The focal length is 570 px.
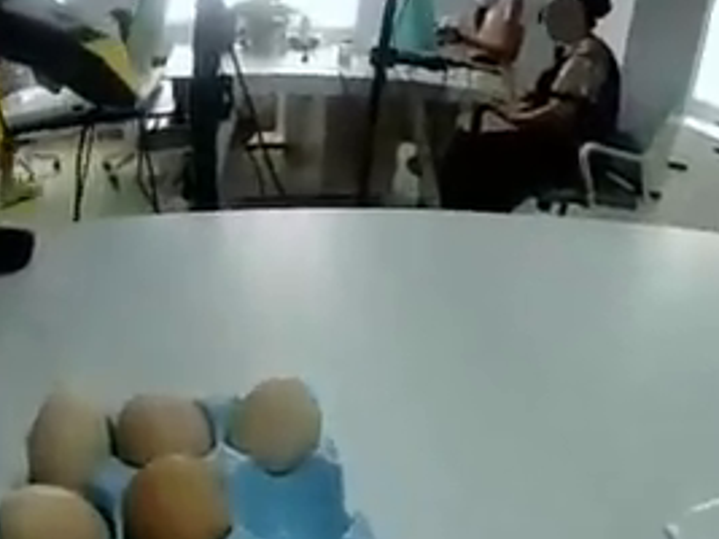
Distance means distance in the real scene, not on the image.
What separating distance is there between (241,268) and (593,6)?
189.7cm

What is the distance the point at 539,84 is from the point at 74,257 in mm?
1839

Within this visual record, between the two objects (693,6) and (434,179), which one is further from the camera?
(693,6)

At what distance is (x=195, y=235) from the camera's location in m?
0.514

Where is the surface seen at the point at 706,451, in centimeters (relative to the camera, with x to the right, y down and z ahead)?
(21.5, 10.8, 28.9)

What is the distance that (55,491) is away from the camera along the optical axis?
0.175m

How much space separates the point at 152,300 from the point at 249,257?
10.2 cm

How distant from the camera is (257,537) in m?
0.180

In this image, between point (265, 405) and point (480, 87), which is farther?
point (480, 87)

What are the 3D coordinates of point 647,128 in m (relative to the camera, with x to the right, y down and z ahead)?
(1.004, -0.545, 1.804)

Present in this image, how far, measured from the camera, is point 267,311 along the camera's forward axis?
39.6 centimetres

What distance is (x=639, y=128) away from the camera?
5.970 ft

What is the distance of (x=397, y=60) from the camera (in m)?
1.690

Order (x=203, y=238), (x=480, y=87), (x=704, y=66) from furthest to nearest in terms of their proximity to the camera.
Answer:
1. (x=704, y=66)
2. (x=480, y=87)
3. (x=203, y=238)

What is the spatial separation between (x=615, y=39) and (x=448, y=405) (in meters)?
3.993

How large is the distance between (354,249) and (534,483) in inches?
11.50

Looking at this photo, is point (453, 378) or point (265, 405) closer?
point (265, 405)

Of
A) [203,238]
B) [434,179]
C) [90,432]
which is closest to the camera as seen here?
[90,432]

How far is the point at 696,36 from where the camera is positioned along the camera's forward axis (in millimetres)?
3488

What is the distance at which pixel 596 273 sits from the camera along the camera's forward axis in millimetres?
525

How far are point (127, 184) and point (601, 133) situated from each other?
2394mm

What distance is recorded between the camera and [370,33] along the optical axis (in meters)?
4.105

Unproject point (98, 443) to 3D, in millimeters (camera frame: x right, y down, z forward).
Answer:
(-114, 69, 216)
